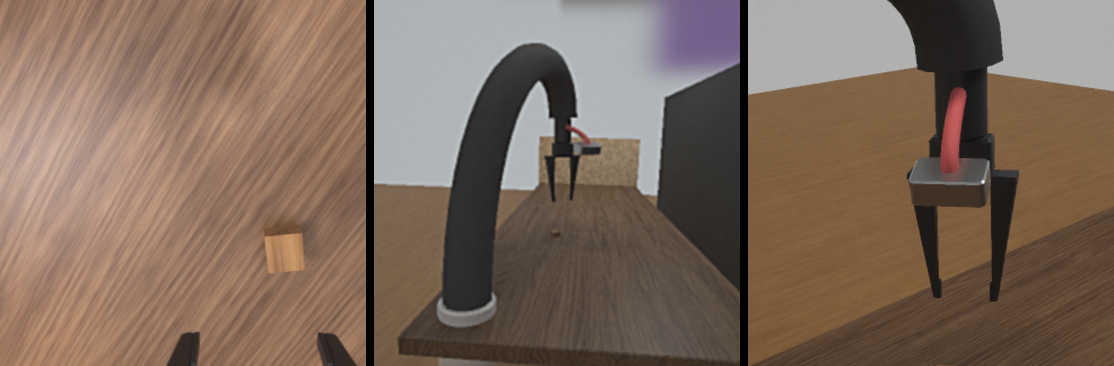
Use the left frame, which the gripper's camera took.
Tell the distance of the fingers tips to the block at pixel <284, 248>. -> Around 8.7 cm to the block at pixel <284, 248>.
